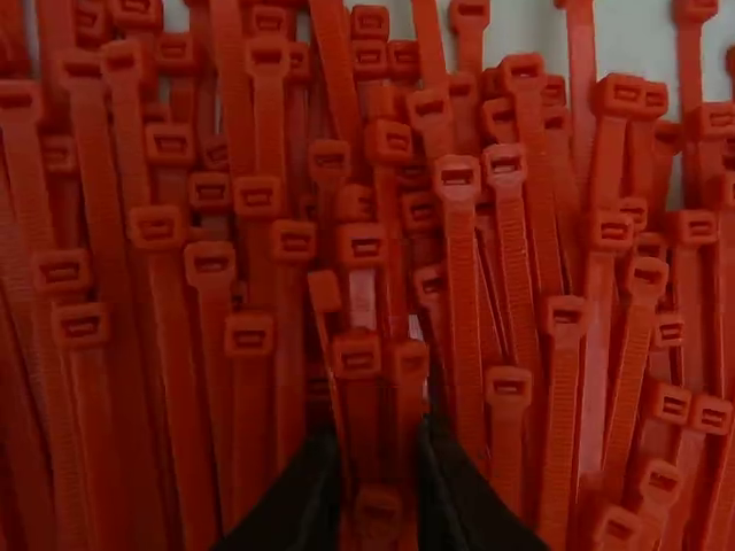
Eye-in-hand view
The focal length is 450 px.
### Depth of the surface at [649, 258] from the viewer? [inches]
That's 3.9 in.

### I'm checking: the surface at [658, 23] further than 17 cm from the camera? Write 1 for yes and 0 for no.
0

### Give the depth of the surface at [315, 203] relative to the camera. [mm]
95 mm from the camera.

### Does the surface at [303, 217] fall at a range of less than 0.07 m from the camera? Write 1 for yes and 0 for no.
0

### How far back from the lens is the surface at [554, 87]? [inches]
Looks like 4.1 in.

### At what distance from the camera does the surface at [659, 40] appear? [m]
Depth: 0.116 m.

